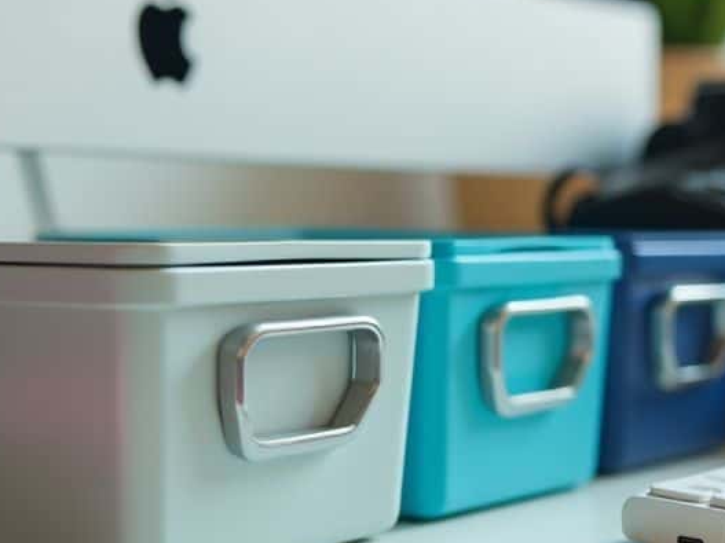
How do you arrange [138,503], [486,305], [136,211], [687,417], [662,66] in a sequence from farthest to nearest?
[662,66]
[136,211]
[687,417]
[486,305]
[138,503]

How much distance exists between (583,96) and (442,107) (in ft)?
0.42

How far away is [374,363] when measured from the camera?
485mm

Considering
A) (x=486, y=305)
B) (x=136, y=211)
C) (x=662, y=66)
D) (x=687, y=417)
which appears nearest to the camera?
(x=486, y=305)

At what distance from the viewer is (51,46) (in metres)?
0.62

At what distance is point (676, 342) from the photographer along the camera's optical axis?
0.67 m

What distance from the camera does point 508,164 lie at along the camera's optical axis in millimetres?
851

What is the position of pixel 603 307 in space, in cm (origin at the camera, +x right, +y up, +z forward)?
(9, -1, 61)

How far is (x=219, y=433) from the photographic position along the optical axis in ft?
1.46

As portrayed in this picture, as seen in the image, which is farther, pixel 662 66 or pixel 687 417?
pixel 662 66

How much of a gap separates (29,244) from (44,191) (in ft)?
1.10

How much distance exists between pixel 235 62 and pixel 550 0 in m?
0.25

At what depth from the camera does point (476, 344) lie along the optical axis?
549 millimetres

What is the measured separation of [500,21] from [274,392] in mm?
425

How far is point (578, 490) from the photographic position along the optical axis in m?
0.61

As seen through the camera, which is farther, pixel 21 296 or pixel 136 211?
pixel 136 211

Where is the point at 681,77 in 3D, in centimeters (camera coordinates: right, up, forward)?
(24, 14, 114)

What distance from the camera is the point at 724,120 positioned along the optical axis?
857 millimetres

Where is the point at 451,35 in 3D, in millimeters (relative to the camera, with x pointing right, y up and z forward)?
(46, 123, 807)

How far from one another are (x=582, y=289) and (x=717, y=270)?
0.12 metres

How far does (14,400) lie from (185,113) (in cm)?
24

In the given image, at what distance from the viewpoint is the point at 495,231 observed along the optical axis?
102 cm
